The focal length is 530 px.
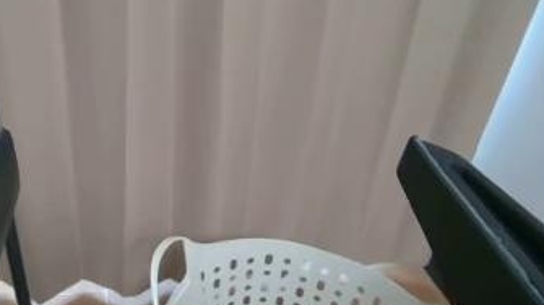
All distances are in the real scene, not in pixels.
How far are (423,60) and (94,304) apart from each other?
2.809 feet

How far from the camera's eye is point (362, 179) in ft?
3.897

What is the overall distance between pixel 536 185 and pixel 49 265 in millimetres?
984

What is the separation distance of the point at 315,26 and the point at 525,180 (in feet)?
1.725

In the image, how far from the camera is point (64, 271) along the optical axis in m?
1.093

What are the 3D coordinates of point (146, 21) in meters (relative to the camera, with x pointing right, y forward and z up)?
(-0.203, 0.836, 0.211)

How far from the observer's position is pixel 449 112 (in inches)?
45.63

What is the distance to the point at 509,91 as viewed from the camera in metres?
1.143

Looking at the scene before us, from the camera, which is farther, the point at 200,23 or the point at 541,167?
the point at 541,167

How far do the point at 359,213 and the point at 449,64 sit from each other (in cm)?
37.2

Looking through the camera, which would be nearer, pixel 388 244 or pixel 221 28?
pixel 221 28

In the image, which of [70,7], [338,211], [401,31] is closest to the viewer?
[70,7]

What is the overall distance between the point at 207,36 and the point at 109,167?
1.002ft

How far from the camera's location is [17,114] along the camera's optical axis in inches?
33.43

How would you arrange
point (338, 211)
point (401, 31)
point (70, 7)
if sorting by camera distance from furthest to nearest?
point (338, 211)
point (401, 31)
point (70, 7)

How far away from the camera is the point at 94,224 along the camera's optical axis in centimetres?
104.1

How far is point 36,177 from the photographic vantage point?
934mm

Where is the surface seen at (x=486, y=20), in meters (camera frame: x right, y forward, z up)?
(0.377, 1.045, 0.236)

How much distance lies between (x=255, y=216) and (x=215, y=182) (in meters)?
0.148

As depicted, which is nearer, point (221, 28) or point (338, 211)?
point (221, 28)

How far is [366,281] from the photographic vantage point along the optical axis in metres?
0.917

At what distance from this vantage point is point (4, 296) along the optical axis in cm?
110.3

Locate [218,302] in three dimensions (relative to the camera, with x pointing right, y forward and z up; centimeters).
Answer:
(-9.9, 94.9, -27.6)
